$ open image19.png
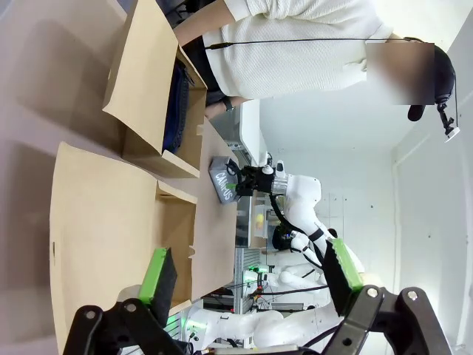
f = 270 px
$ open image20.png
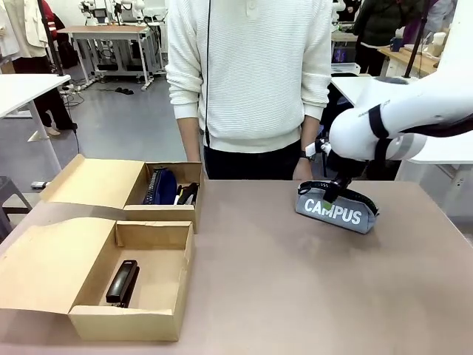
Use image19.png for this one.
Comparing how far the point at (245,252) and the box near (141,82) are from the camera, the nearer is the box near (141,82).
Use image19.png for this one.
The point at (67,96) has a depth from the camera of 0.32 m.
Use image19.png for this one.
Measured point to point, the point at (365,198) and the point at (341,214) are 0.40 m apart.
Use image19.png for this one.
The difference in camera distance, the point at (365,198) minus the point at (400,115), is 0.63 m.
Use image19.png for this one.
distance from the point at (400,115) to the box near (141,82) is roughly 3.16 m
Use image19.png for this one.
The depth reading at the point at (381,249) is 3.00 m.
